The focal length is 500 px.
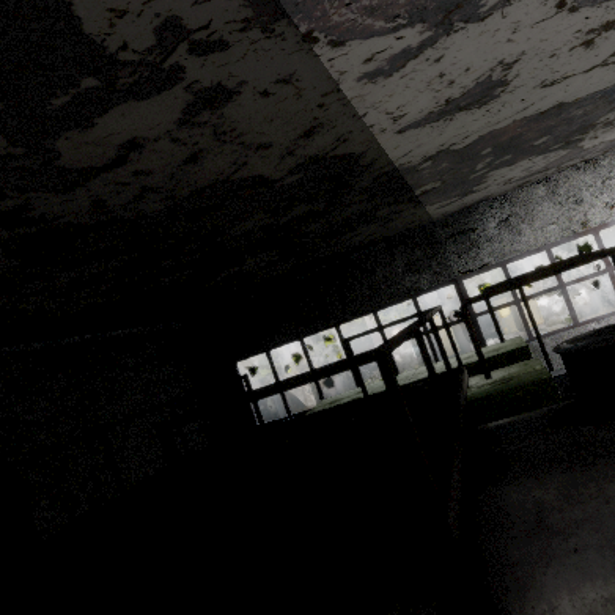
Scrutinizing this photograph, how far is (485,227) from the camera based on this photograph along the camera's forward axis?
1448 cm

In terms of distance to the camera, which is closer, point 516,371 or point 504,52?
point 504,52

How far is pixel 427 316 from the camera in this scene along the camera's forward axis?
395 cm

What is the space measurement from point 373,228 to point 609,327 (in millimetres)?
9082

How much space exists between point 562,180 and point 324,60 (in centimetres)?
1216

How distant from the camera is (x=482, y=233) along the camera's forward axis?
14518mm

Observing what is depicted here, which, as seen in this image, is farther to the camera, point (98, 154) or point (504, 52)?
point (504, 52)

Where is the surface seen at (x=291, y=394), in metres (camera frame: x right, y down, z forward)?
(-0.65, 3.98, 23.44)

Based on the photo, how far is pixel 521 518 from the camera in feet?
9.26

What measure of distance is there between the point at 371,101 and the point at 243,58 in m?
1.83

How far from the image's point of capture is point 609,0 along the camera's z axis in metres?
4.57

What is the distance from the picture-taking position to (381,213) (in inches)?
426

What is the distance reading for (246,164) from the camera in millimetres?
5564

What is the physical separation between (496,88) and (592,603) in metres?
5.39

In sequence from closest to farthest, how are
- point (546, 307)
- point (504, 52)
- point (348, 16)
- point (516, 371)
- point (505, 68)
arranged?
point (348, 16), point (504, 52), point (505, 68), point (516, 371), point (546, 307)

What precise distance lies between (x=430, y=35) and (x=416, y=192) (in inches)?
236

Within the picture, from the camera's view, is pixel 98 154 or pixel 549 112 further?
pixel 549 112

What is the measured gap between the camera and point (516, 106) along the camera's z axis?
6733 mm

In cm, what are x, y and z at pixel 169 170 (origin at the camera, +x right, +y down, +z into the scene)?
(-135, -136, 506)

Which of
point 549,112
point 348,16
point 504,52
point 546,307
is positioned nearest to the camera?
point 348,16

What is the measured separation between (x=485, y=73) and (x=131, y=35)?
3.82 metres

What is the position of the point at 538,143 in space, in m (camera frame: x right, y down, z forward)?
(4.50, -3.18, 9.46)

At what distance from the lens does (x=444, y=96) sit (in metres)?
5.54
